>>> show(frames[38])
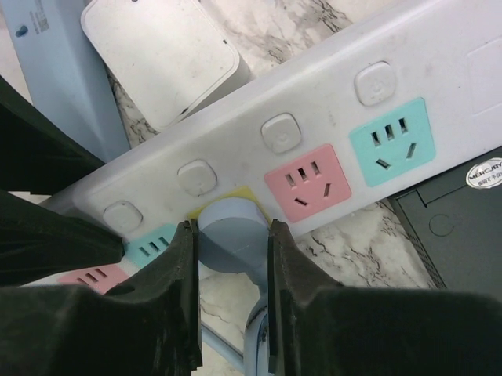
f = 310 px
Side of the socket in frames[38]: right.
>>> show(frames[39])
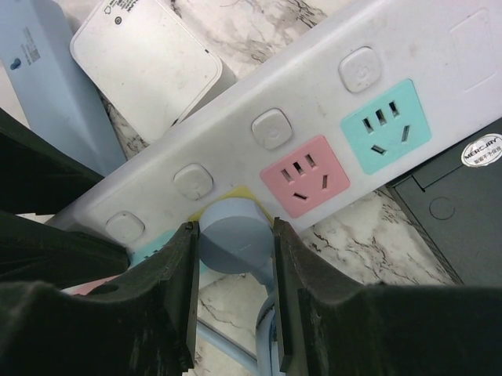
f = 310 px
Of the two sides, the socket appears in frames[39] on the right.
